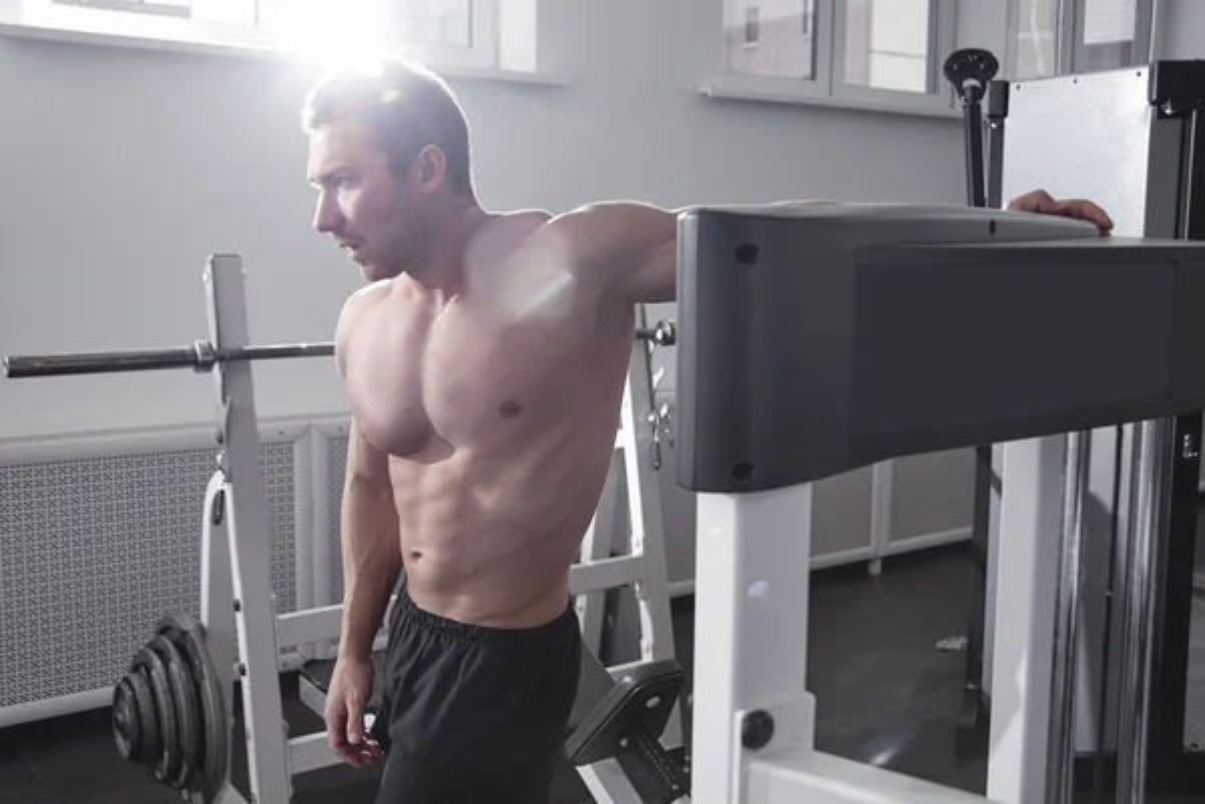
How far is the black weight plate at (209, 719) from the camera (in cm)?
193.0
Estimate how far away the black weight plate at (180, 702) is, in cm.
192.2
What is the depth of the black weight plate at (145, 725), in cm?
194.5
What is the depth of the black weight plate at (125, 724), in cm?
197.1
